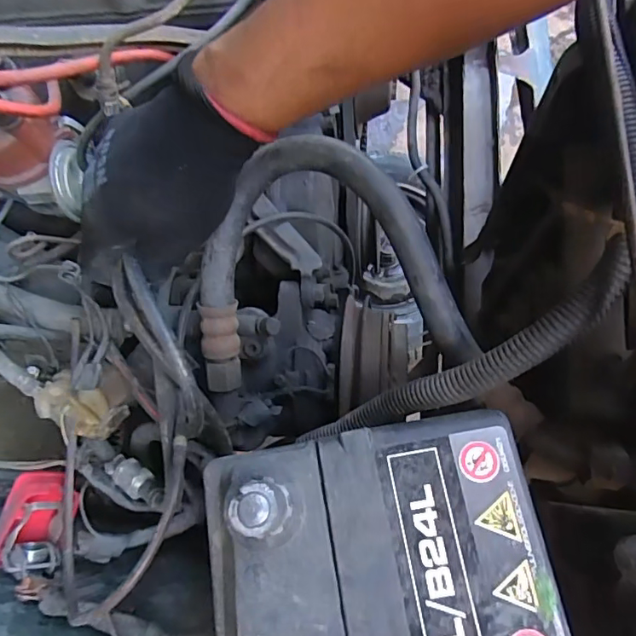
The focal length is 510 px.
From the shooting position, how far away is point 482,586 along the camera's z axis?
174mm

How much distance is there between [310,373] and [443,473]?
0.215 metres

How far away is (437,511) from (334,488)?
0.038m

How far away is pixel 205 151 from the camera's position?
0.867 ft

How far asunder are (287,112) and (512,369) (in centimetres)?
18.0

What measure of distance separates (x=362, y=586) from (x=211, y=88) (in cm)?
23.0

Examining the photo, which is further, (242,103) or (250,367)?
(250,367)

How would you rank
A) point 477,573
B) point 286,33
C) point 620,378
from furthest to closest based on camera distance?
point 620,378
point 286,33
point 477,573

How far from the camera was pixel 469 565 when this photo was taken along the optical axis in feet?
0.579

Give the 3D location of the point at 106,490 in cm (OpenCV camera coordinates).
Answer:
(-15.9, 13.0, 38.1)

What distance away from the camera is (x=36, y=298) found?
15.53 inches

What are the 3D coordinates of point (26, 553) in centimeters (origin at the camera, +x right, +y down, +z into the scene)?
(-20.8, 16.8, 36.0)

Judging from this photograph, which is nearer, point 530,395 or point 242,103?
point 242,103

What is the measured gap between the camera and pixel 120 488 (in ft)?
1.265

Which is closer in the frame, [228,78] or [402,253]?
[228,78]

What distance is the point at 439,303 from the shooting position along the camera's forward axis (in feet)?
1.042

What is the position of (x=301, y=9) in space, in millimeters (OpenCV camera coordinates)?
(-8, -141, 232)

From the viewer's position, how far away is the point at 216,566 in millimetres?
196

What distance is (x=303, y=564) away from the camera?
181 millimetres

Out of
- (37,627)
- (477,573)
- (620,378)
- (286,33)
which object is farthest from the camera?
(37,627)

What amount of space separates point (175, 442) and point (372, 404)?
128 mm

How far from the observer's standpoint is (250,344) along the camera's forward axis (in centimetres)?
38.1

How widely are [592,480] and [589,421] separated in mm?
33
